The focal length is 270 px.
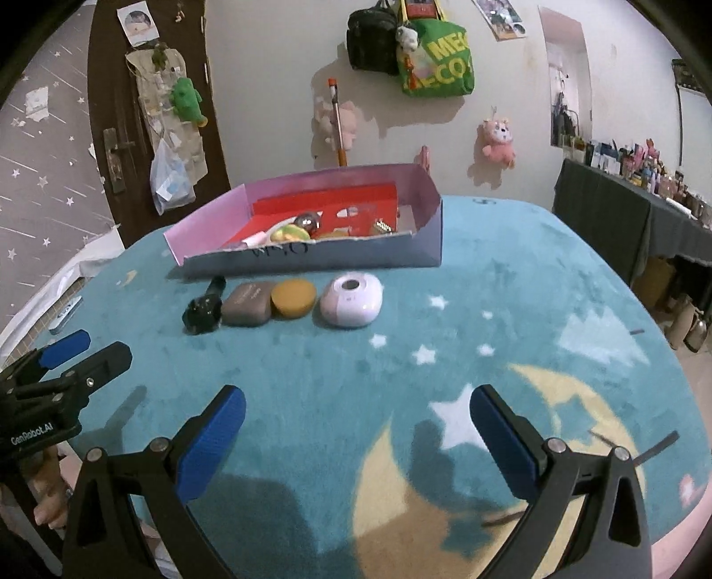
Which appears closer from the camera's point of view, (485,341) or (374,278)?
(485,341)

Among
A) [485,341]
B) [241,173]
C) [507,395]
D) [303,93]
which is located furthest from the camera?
[241,173]

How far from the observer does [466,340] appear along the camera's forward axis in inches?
7.03

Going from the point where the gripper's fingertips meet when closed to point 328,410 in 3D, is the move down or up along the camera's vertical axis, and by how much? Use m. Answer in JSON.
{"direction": "down", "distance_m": 0.022}

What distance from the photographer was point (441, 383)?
6.08 inches

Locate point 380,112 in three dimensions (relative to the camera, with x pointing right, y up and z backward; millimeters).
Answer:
(110, 912, -1027)

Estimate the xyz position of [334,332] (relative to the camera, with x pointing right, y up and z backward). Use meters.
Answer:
(-0.017, -0.017, -0.202)

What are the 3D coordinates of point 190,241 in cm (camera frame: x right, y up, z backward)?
(-22.5, 9.2, -31.0)

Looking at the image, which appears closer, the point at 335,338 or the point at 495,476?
the point at 495,476

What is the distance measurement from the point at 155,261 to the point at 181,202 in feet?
2.301

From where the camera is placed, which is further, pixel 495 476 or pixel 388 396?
pixel 388 396

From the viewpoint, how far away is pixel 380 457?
0.404 ft

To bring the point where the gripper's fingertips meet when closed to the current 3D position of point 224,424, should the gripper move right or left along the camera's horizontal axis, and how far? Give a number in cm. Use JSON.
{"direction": "left", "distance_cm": 5.1}

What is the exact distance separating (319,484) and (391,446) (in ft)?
0.137

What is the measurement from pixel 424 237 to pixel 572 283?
0.537 feet

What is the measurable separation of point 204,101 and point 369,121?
2.874 feet

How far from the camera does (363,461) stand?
0.401 feet

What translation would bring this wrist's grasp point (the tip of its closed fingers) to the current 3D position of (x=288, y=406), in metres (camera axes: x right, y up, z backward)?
(-0.042, -0.022, -0.024)

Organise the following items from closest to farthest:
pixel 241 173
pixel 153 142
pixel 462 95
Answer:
pixel 153 142 → pixel 462 95 → pixel 241 173

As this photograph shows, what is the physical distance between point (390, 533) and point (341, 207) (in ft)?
1.379

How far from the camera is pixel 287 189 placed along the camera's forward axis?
1.406 ft

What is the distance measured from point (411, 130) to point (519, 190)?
0.636m

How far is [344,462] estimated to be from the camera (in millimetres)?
123

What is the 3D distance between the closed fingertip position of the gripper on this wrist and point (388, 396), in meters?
0.032

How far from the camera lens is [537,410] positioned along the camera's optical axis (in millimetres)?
125

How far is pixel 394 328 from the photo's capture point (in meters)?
0.198

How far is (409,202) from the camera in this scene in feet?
1.375
